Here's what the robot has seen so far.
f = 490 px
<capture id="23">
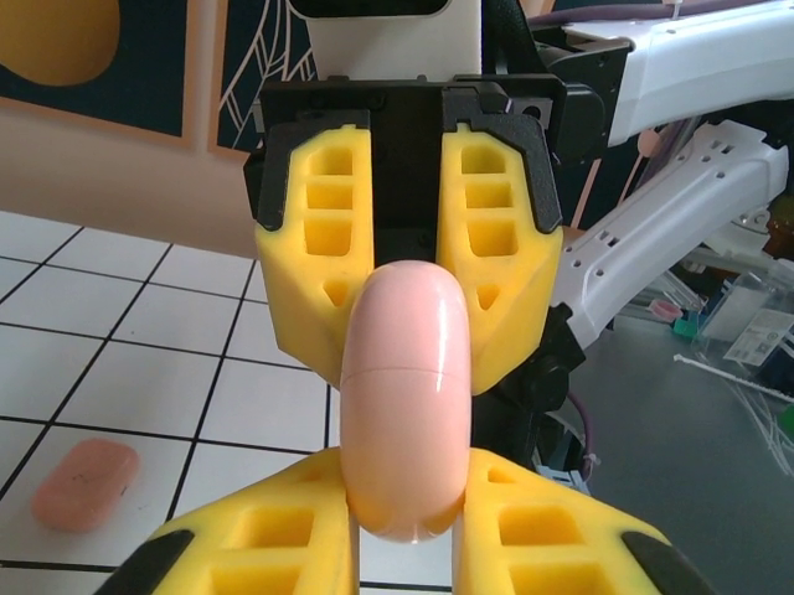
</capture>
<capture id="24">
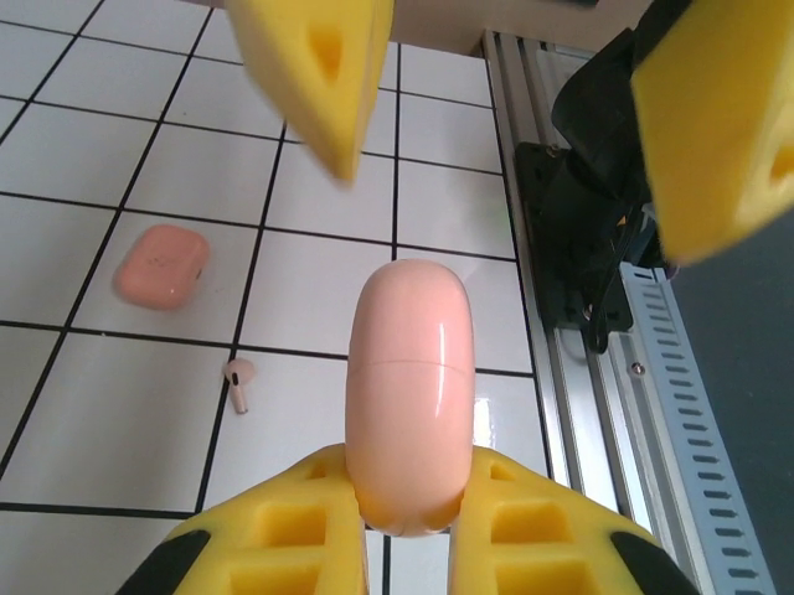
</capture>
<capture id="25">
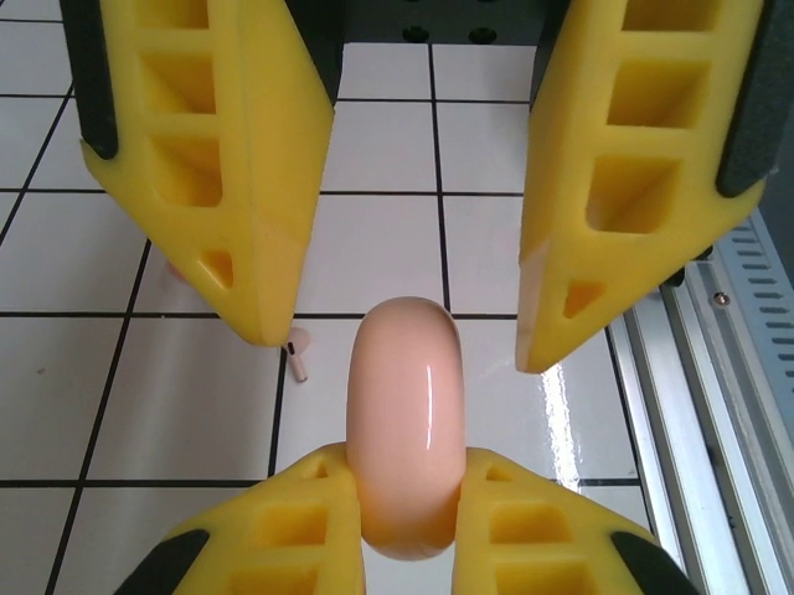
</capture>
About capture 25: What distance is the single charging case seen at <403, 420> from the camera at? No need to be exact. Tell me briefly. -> About 7 centimetres.
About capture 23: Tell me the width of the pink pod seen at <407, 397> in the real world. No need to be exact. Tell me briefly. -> Around 2 centimetres across.
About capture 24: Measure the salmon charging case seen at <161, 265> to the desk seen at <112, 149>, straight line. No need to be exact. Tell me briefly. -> It's about 14 centimetres.
